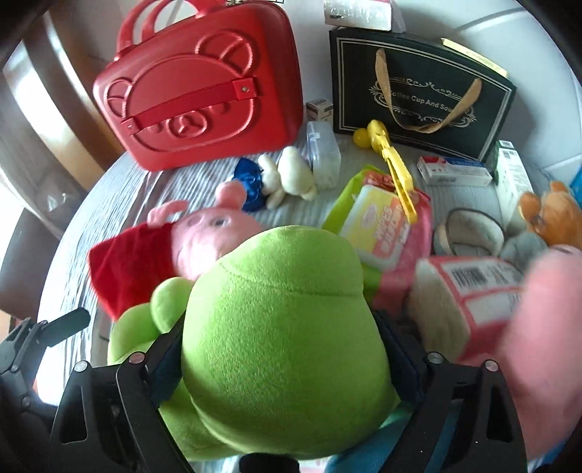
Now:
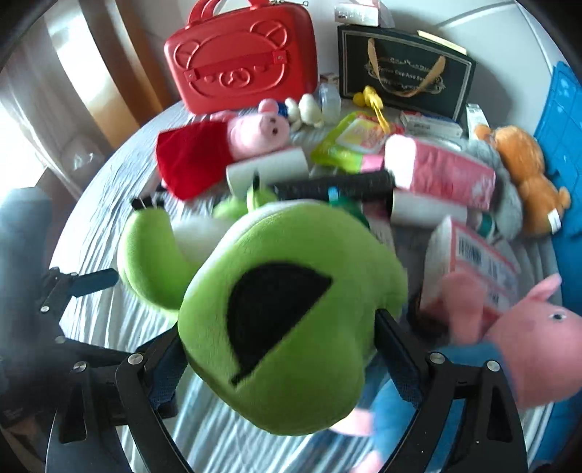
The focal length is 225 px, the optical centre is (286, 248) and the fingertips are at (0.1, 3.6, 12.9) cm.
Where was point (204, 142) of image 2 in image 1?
[143, 271]
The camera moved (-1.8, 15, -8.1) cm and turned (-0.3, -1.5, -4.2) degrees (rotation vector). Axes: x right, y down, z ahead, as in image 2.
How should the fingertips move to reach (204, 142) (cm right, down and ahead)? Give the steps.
Match in image 1: (143, 271)
Lens distortion: too large to triangulate
Estimated depth ≈ 25.5 cm
Right of the camera ≈ -10.7 cm
Down from the camera ≈ -13.7 cm
Offset = (right, down, depth) − fingertips = (-10.7, -13.7, 25.5) − (0.1, 3.6, 12.9) = (-10.8, -17.3, 12.6) cm
If I closed now, would that point be between the fingertips? no
